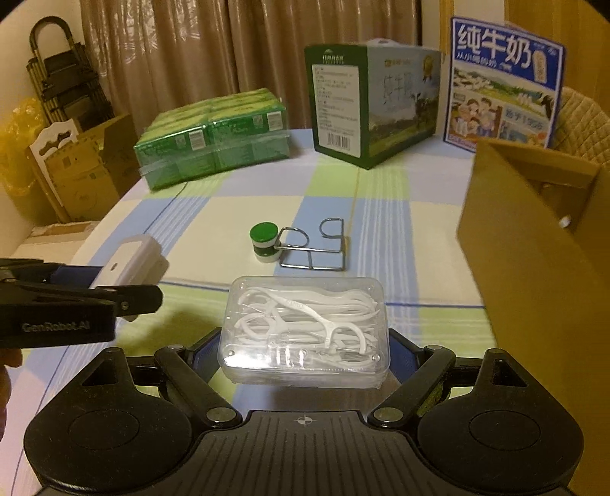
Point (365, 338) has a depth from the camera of 12 cm.
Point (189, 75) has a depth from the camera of 117 cm.
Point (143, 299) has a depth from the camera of 16 cm.
